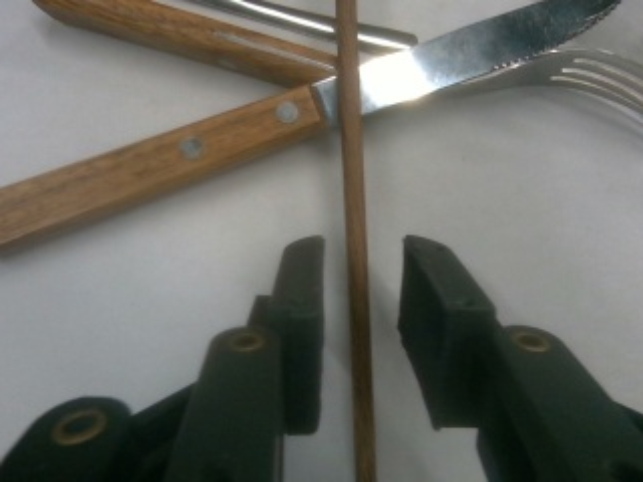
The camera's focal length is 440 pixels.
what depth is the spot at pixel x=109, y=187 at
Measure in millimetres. 112 mm
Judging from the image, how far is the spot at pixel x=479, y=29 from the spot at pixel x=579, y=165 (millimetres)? 53 mm
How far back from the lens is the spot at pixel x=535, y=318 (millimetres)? 122 mm
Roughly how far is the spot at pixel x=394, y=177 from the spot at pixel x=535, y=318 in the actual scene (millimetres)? 57 mm
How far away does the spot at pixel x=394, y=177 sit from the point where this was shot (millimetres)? 132 mm
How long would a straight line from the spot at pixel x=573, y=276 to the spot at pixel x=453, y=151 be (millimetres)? 51 mm
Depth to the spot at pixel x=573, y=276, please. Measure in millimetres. 126 mm
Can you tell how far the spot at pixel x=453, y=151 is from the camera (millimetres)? 135 mm
